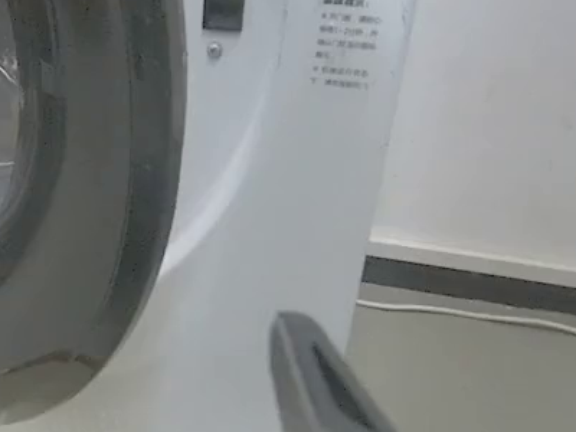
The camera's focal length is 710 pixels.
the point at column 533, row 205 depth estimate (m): 0.99
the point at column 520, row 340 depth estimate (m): 0.99
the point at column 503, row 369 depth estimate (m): 0.94
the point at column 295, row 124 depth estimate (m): 0.41
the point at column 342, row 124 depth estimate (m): 0.40
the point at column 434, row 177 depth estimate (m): 0.99
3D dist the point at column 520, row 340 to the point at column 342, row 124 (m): 0.68
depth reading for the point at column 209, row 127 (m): 0.43
